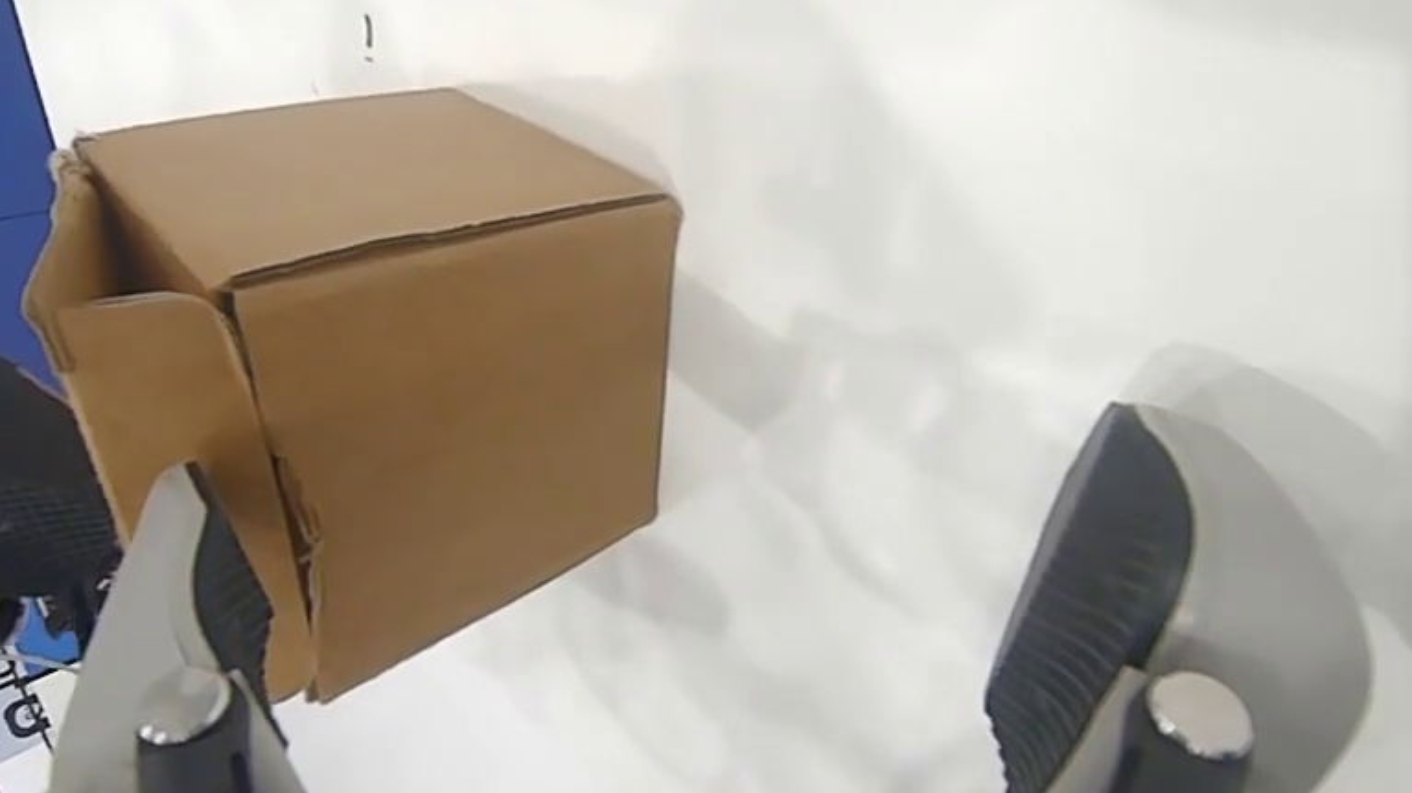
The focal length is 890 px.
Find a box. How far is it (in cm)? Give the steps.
Pixel: (420, 348)
Edges: (98, 468), (678, 213)
Span in the image = sqrt((678 - 98)^2 + (468 - 213)^2) = 634 px
Actual span ≈ 10.1 cm
Depth = focal length * actual span / span in the image = 890 * 10.1 / 634 = 14.2 cm
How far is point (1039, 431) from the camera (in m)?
0.128
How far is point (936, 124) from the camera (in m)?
0.124
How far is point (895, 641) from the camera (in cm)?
16.1
